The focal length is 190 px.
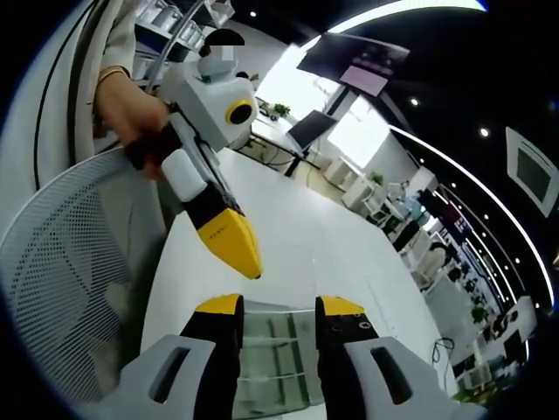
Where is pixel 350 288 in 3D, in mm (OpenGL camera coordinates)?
(192, -202, -449)

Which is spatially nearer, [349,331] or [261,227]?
[349,331]

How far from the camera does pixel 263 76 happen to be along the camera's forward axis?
11.940 ft

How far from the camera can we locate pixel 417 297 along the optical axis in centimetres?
68.1

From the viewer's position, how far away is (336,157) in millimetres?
4893

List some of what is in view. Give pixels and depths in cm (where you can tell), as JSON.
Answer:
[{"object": "white mesh chair", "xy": [71, 263]}, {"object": "box", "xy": [272, 351], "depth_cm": 21.8}]

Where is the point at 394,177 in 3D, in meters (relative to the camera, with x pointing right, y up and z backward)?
(3.804, 1.224, -5.225)

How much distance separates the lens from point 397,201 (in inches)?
146.62

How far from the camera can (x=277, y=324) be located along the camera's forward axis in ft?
0.822

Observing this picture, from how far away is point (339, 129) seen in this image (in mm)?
4543

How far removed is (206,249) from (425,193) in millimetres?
4064

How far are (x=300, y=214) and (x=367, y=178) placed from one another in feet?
12.003

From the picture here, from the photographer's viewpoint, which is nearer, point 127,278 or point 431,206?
point 127,278

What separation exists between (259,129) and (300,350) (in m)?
0.861

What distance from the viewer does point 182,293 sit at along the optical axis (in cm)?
21.8

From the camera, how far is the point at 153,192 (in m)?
0.221

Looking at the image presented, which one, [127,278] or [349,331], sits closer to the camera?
[349,331]

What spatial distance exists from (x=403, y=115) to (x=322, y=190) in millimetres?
3333
